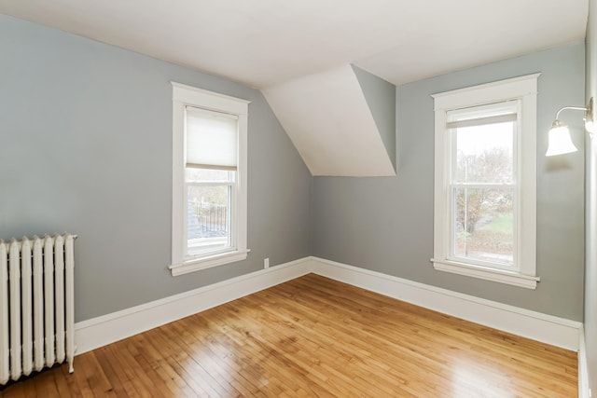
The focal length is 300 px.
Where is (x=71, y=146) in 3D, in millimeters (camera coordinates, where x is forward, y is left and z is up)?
(2352, 1784, 410)

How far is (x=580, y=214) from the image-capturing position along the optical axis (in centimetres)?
244

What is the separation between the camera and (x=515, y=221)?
2773 millimetres

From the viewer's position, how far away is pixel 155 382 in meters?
2.06

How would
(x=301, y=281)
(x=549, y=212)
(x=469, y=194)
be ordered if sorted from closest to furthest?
(x=549, y=212) → (x=469, y=194) → (x=301, y=281)

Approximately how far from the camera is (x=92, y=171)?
2.46m

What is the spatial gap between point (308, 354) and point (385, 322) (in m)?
0.97

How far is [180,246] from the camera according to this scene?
3.01m

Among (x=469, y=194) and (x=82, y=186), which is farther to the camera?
(x=469, y=194)

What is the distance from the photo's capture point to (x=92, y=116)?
2451 millimetres

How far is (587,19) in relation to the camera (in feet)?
6.87

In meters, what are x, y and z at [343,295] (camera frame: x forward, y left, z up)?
(3.69, -0.56, -1.18)

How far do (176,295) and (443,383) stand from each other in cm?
244

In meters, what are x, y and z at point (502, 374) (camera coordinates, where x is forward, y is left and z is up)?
(2.18, -1.48, -1.28)

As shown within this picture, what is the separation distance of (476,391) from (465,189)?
6.07ft

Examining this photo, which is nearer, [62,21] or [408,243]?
[62,21]

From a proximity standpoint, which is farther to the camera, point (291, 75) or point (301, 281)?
point (301, 281)

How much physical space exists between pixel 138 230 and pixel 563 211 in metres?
3.70

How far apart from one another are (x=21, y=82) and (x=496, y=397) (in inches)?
153

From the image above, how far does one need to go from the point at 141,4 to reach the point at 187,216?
1.85 m

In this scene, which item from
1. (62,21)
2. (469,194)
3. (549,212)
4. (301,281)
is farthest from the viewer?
(301,281)

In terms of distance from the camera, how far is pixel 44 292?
2.12 metres

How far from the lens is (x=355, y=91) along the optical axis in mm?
3076
